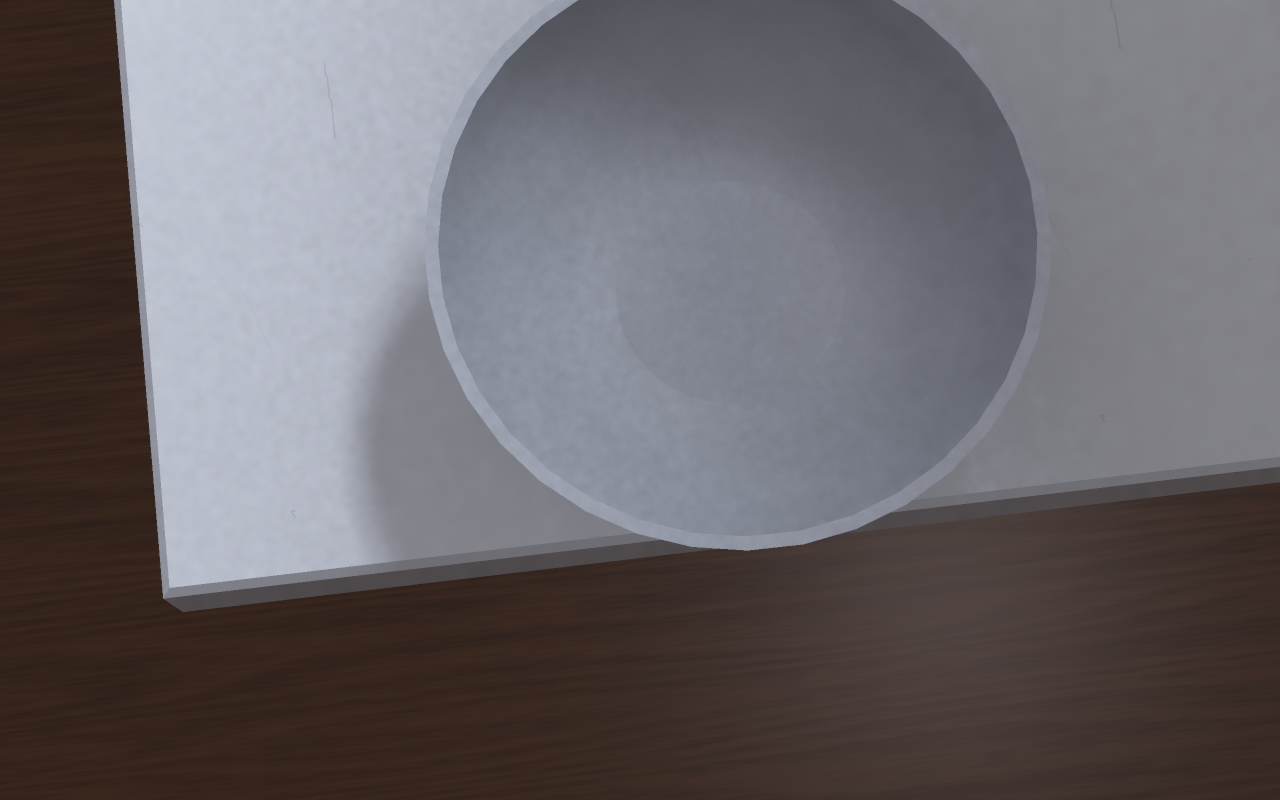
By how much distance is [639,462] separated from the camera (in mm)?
571

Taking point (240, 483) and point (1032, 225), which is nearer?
point (1032, 225)

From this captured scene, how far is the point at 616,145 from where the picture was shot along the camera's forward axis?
23.28 inches

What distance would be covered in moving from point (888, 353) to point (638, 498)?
2.82 inches

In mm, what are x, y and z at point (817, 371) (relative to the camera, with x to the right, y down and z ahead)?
(41, -7, 587)

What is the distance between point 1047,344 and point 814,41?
89mm

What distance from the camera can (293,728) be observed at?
1.206m

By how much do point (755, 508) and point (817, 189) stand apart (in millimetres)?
83

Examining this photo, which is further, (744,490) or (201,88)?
(201,88)

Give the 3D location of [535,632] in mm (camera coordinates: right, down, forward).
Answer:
(-50, 111, 1215)

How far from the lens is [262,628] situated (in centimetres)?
121.5

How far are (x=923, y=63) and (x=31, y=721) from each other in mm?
765

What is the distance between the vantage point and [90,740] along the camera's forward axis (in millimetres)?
1204

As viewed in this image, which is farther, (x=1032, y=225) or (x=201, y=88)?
(x=201, y=88)

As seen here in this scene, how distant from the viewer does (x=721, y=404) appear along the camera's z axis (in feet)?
1.922

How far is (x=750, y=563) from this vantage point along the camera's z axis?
4.009ft

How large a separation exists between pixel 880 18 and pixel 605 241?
3.26 inches

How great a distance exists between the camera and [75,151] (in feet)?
4.143

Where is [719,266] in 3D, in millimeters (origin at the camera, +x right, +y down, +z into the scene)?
(19, -31, 592)

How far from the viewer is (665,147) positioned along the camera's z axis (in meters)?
0.596

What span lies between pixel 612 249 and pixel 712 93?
4.3 centimetres
